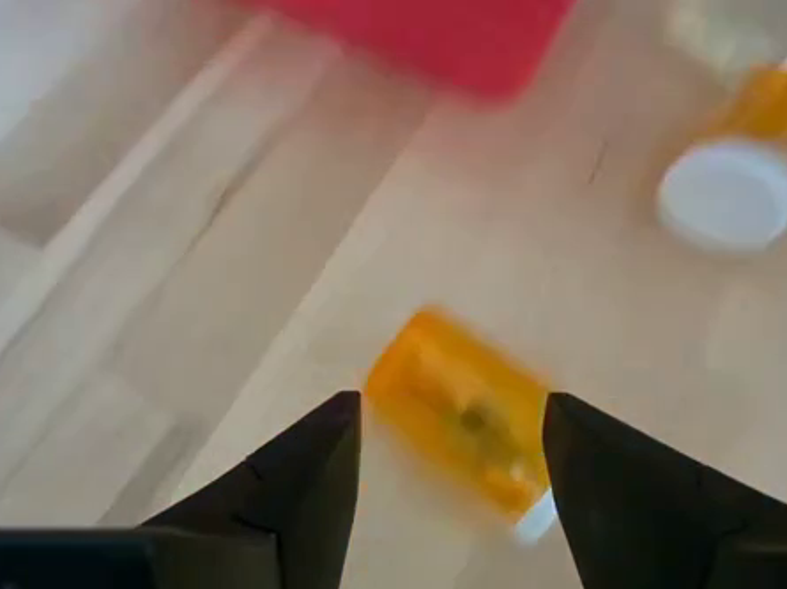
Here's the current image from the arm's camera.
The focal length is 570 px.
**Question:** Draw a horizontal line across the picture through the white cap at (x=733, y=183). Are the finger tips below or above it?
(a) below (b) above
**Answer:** (a) below

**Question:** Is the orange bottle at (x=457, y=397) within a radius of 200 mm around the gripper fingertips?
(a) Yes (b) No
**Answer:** (a) Yes

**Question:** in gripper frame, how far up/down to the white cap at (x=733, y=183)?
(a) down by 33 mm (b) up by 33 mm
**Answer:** (b) up by 33 mm

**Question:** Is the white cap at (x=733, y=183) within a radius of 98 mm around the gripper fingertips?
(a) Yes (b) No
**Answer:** (b) No

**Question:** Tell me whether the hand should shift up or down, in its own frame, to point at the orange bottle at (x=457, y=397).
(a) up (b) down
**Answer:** (b) down

